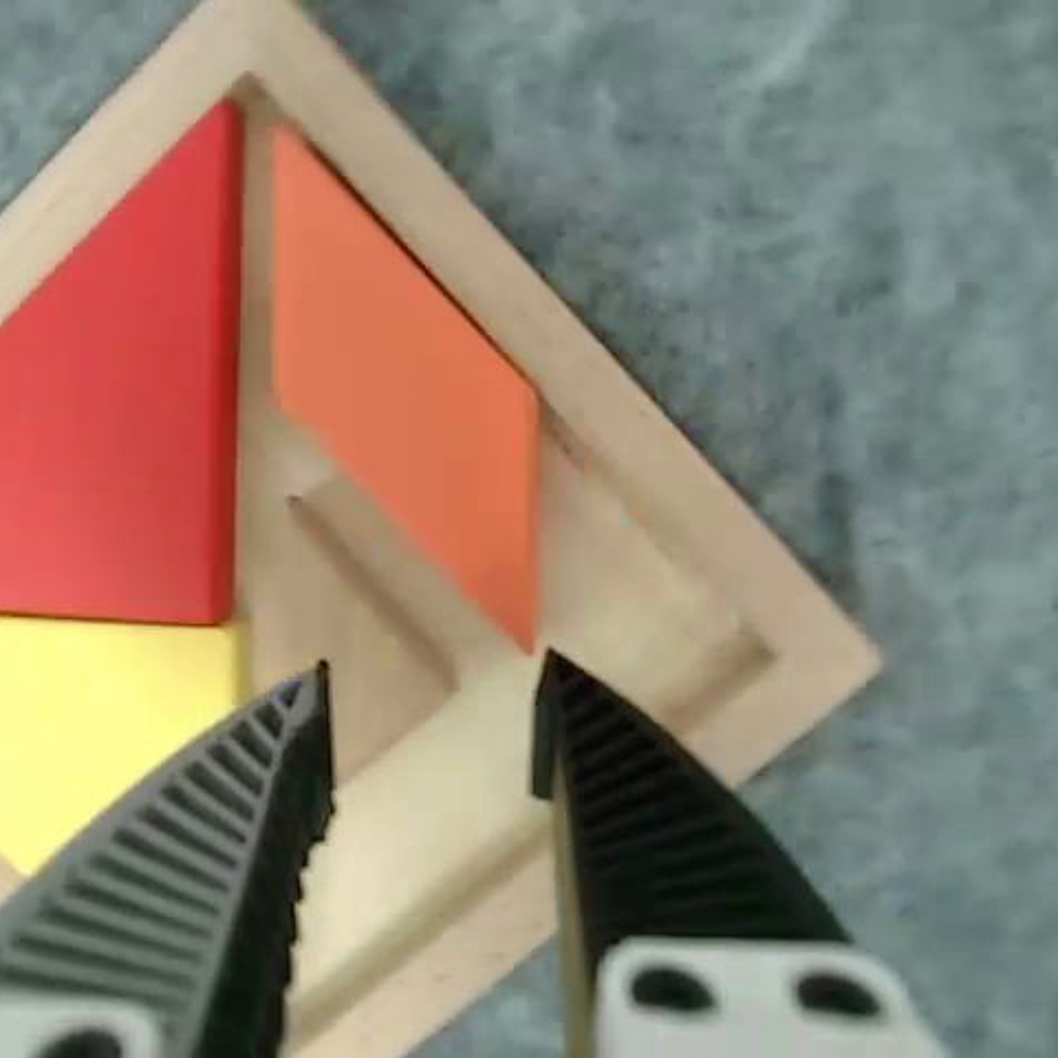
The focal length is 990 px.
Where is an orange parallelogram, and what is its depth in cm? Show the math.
Pixel: (400, 375)
Edges: (330, 455), (473, 323)
Apparent size = sqrt((473 - 330)^2 + (455 - 323)^2) = 195 px
Actual size: about 2.7 cm
Depth = focal length * actual size / apparent size = 990 * 2.7 / 195 = 13.7 cm
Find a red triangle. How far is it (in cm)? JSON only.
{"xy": [69, 419], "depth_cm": 14.0}
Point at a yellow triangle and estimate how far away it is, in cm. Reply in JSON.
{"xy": [25, 717], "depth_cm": 14.7}
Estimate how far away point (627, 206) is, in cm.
13.4
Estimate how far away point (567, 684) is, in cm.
11.7
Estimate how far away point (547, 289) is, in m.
0.131
